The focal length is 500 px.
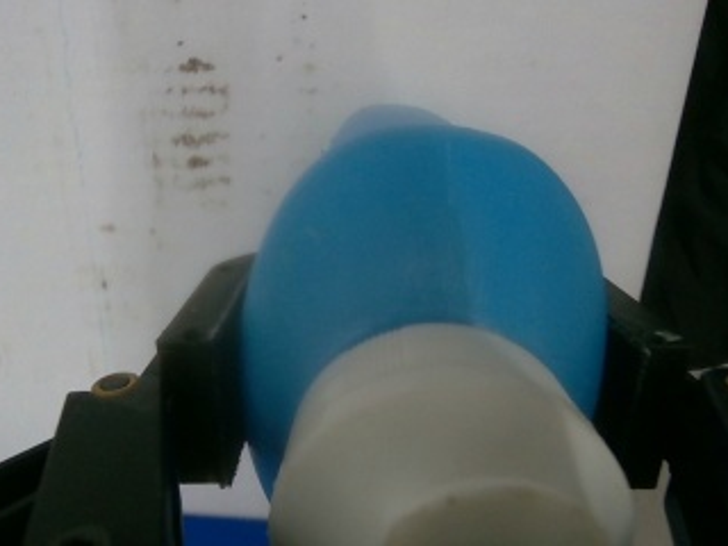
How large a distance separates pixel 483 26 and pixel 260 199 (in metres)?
0.135

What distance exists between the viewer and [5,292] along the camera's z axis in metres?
0.263

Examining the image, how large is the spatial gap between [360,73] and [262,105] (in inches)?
1.95

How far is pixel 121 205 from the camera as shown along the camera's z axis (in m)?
0.251

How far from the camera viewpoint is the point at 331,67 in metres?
0.234

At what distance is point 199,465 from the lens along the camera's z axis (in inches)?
3.06

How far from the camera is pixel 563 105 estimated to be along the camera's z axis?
0.243 m

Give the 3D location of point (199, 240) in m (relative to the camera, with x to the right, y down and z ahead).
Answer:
(-0.087, -0.017, 0.257)

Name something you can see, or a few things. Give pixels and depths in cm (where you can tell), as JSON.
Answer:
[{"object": "stained white sheet", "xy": [37, 171], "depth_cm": 24.4}, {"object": "blue bottle", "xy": [422, 262]}]

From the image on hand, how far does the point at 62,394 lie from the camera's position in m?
0.282

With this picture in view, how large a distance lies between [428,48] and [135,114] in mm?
145

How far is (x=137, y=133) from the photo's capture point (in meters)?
0.240

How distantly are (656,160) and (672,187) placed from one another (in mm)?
150

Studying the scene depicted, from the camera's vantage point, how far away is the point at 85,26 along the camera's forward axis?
0.225 metres

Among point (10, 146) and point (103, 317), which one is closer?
point (10, 146)

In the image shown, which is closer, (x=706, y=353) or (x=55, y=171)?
(x=55, y=171)

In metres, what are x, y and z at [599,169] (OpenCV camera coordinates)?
(0.119, -0.052, 0.252)

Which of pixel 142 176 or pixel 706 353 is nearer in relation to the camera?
pixel 142 176
